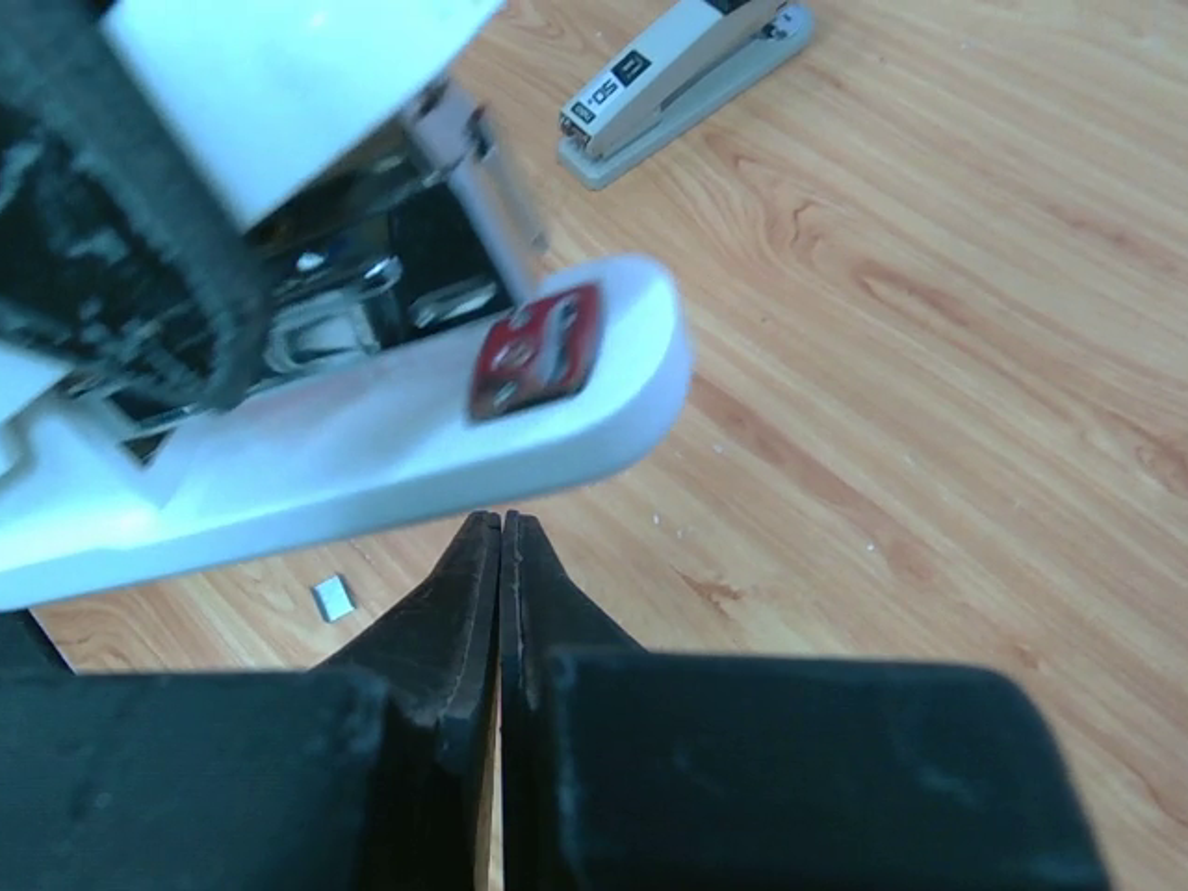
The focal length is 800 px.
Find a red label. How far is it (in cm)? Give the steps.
Pixel: (535, 349)
Opposite edges: (474, 375), (600, 331)
Apparent span = sqrt((600 - 474)**2 + (375 - 331)**2) = 133 px
Real span ~ 1.3 cm
Distance = focal length * real span / apparent span = 800 * 1.3 / 133 = 7.8 cm
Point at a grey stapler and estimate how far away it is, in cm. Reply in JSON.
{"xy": [676, 65], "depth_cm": 36.0}
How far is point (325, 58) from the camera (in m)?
0.05
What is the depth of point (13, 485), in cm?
9.4
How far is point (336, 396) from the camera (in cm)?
8.8
